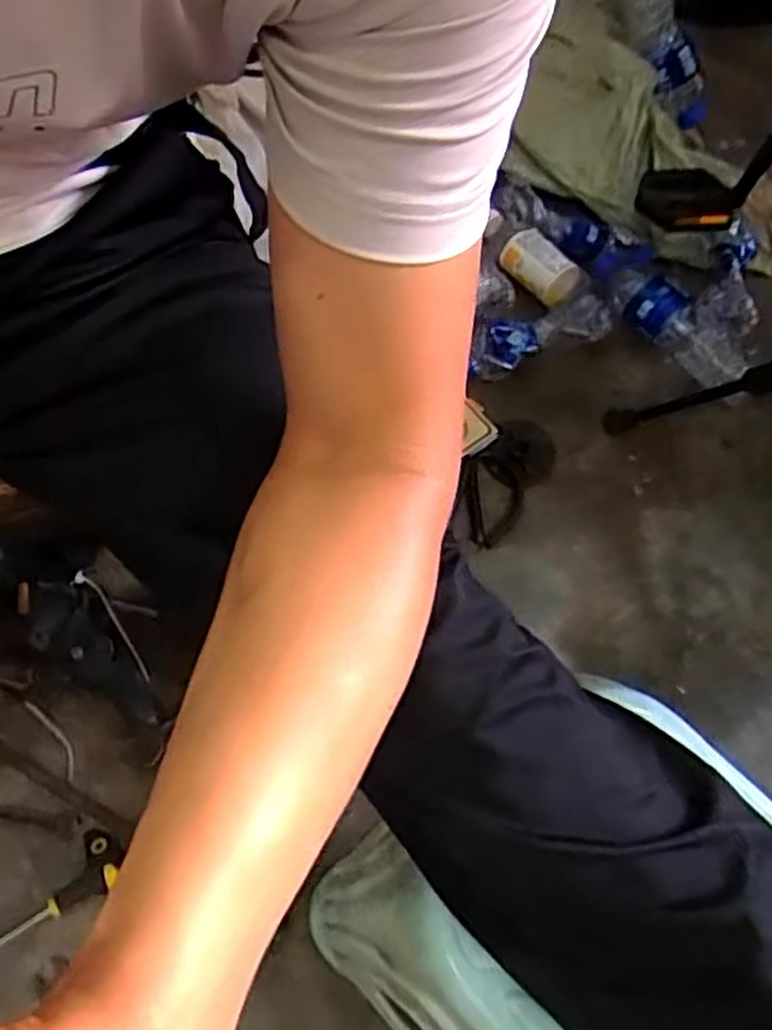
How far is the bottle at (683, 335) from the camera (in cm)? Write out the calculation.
Edge pixels: (621, 318), (757, 318)
Actual size ~ 15.4 cm
Size in pixels = 757 - 621 = 136 px
Focal length ~ 800 px
Distance = focal length * actual size / size in pixels = 800 * 15.4 / 136 = 90.6 cm
